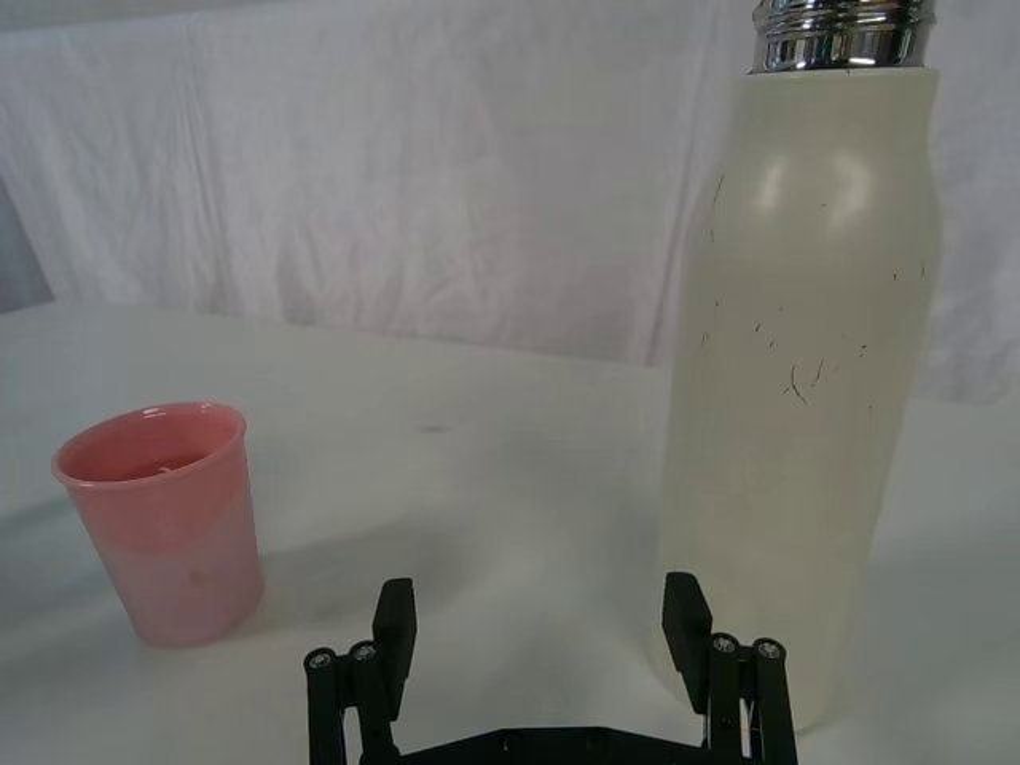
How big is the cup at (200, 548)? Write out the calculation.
Actual size ≈ 9.9 cm
Endpoints: (131, 414), (239, 621)
Size in the image = √((239 − 131)² + (621 − 414)²) = 233 px
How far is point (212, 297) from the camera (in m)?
0.776
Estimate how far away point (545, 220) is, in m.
0.582
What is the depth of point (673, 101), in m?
0.502
